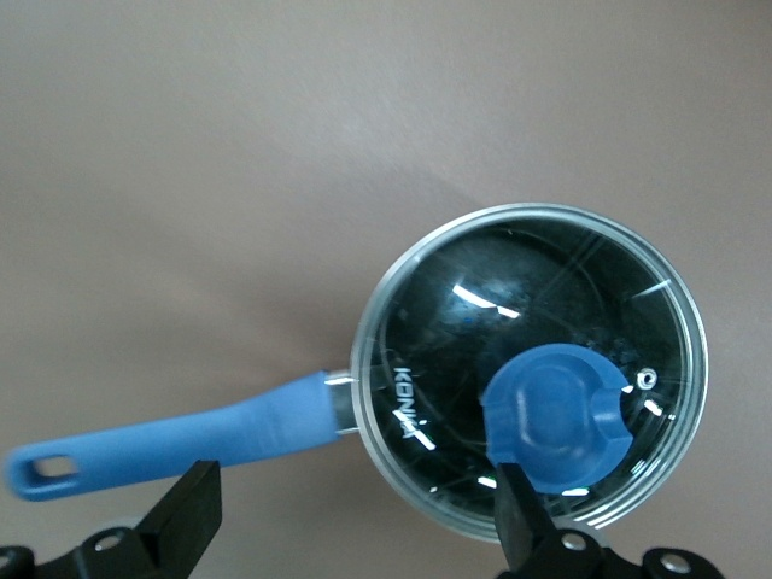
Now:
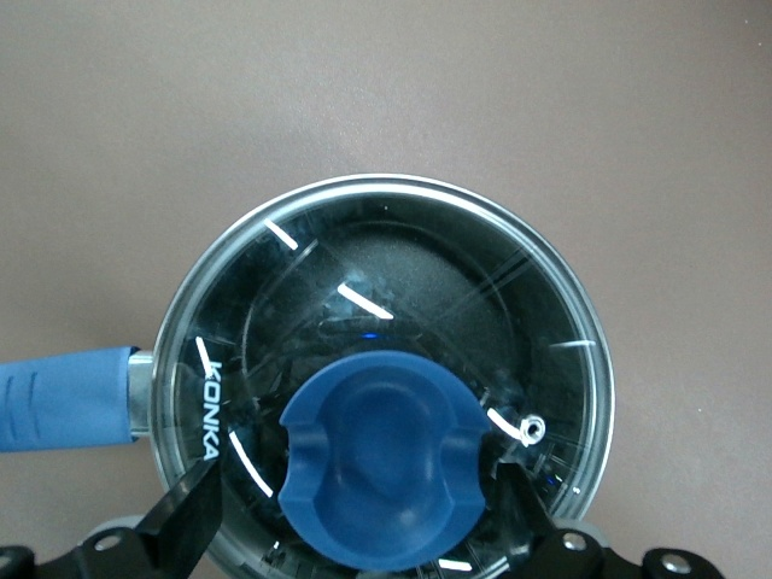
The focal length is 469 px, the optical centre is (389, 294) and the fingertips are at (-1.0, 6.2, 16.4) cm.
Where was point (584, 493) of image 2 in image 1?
[691, 420]
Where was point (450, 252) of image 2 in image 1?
[537, 244]
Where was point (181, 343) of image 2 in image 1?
[370, 360]
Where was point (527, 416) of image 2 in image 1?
[642, 370]
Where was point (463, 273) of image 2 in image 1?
[551, 258]
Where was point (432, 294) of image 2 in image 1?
[531, 283]
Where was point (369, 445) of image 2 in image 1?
[540, 410]
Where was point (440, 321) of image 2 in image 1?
[551, 305]
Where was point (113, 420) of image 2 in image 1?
[326, 425]
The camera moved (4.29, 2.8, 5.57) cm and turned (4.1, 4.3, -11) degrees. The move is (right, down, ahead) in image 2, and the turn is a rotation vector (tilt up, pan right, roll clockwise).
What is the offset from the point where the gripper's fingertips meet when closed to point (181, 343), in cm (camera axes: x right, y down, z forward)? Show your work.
Match in image 1: (370, 360)
Lens distortion: small
Without the rotation = (370, 360) rotated by (-4.1, -4.3, 11) degrees = (319, 387)
Parallax in x = 319 - 181 = 138 px
Pixels from centre = 319 - 389 = -70 px
Depth = (focal length · move right - pixels from centre · move ahead) / parallax = (469 · 4.29 - (-70) · 5.57) / 138 = (2012.01 - (-389.9)) / 138 = 2401.91 / 138 = 17.4 cm
Right of the camera = (x - centre x) · depth / focal length = (181 - 389) · 17.4 / 469 = -7.7 cm
Down from the camera = (y - centre y) · depth / focal length = (343 - 294) · 17.4 / 469 = 1.8 cm
Offset = (right, down, depth) - fingertips = (-7.7, 1.8, 17.4) - (-1.0, 6.2, 16.4) = (-6.7, -4.4, 1.0) cm
Is that point where the fingertips would close? no
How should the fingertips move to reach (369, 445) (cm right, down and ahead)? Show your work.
Match in image 1: (540, 410)
Lens distortion: small
Without the rotation = (540, 410) rotated by (-4.1, -4.3, 11) degrees = (477, 467)
Parallax in x = 477 - 369 = 108 px
Pixels from centre = 477 - 389 = 88 px
Depth = (focal length · move right - pixels from centre · move ahead) / parallax = (469 · 4.29 - 88 · 5.57) / 108 = (2012.01 - 490.16) / 108 = 1521.85 / 108 = 14.1 cm
Right of the camera = (x - centre x) · depth / focal length = (369 - 389) · 14.1 / 469 = -0.6 cm
Down from the camera = (y - centre y) · depth / focal length = (445 - 294) · 14.1 / 469 = 4.5 cm
Offset = (right, down, depth) - fingertips = (-0.6, 4.5, 14.1) - (-1.0, 6.2, 16.4) = (0.4, -1.7, -2.3) cm
Is that point where the fingertips would close? no
